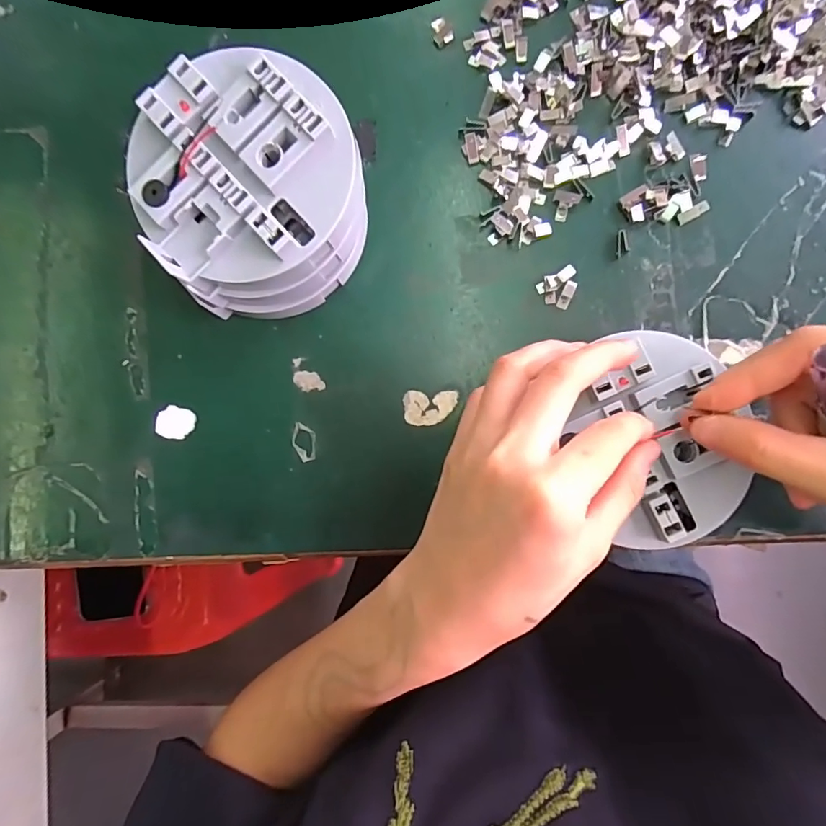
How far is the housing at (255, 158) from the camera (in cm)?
21.8
